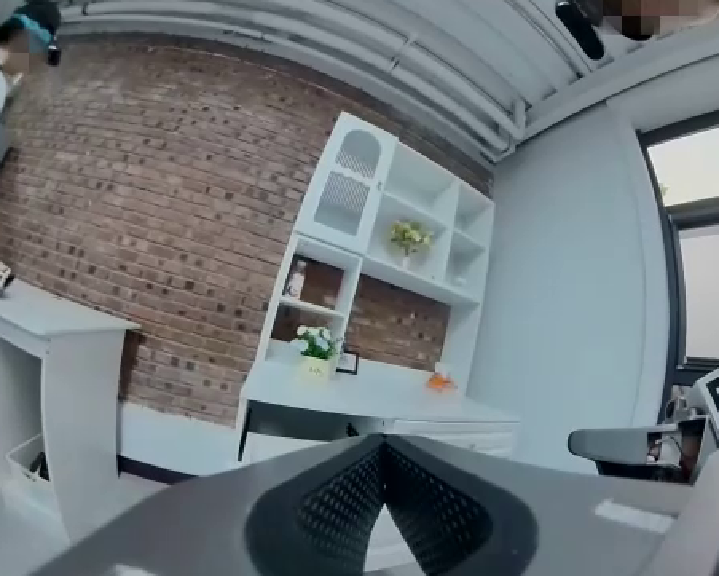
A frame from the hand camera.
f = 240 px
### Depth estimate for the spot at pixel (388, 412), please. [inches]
It's roughly 23 in from the lens.

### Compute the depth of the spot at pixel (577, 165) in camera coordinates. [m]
Close to 1.12 m.

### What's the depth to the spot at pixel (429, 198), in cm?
About 143 cm from the camera.

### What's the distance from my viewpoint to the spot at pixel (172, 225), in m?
Around 1.02 m.

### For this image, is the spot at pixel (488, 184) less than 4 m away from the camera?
Yes.

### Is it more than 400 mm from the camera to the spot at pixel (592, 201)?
Yes.

